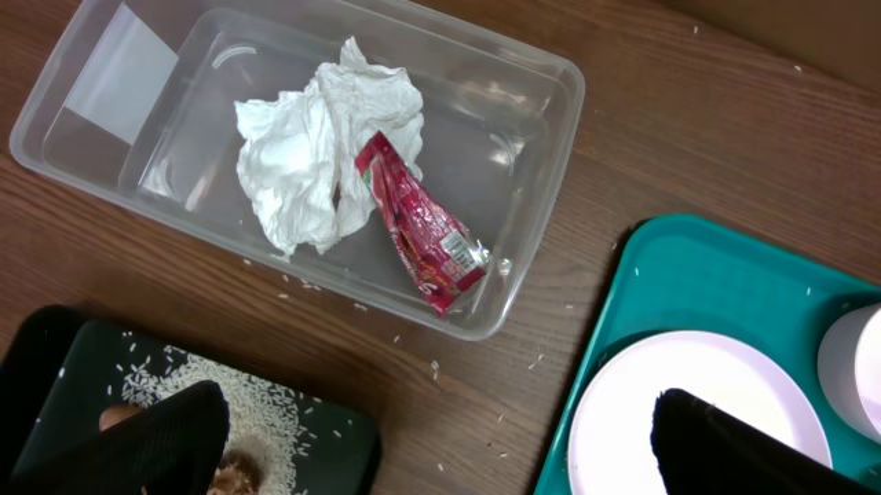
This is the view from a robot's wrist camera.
The camera sees the red wrapper located at [445, 260] at a depth of 34 centimetres.
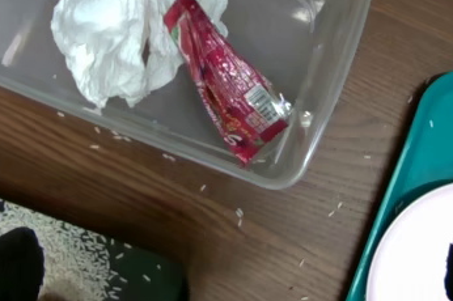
The camera sees the red wrapper located at [246, 109] at a depth of 34 centimetres.
